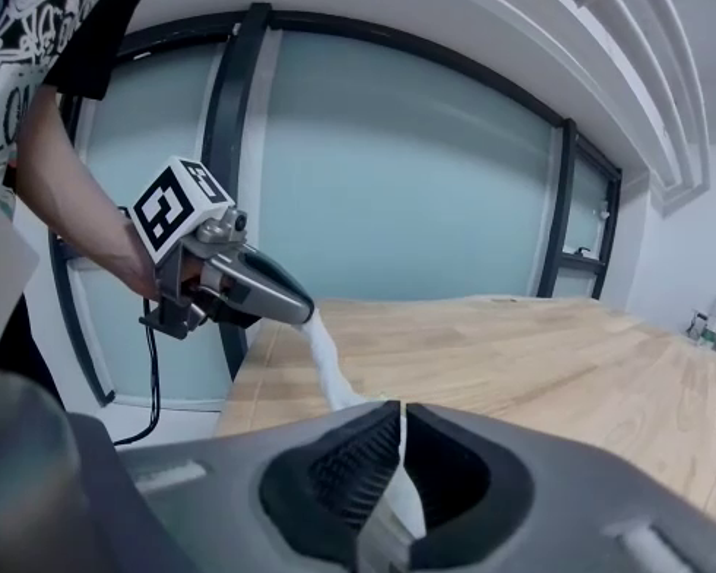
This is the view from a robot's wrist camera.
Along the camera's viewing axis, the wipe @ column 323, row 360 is 21.5 centimetres out.
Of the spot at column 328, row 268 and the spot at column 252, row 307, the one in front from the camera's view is the spot at column 252, row 307.
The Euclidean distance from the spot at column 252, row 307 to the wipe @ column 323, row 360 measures 8.4 centimetres.
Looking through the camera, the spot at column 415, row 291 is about 103.0 centimetres away.
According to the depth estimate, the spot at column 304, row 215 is 85.7 centimetres from the camera.
